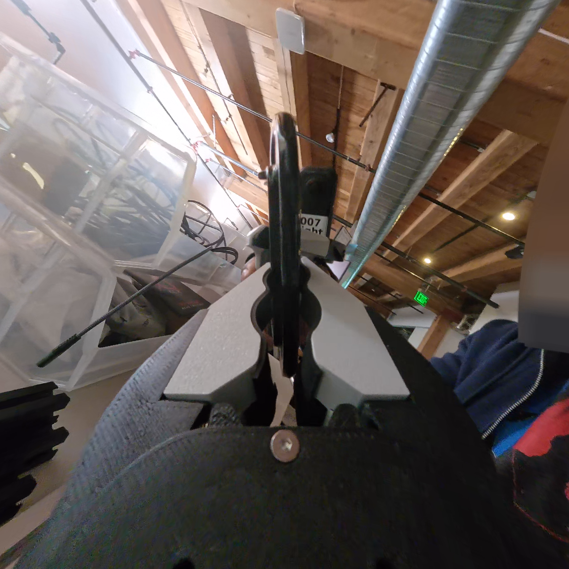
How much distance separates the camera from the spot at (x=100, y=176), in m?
0.303 metres
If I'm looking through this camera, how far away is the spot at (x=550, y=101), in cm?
142.2 centimetres
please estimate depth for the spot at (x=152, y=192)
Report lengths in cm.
29.1 centimetres
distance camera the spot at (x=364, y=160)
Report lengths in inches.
129.6 inches
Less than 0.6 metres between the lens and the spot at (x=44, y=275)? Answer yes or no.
yes
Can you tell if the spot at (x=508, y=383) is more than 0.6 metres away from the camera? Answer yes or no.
no
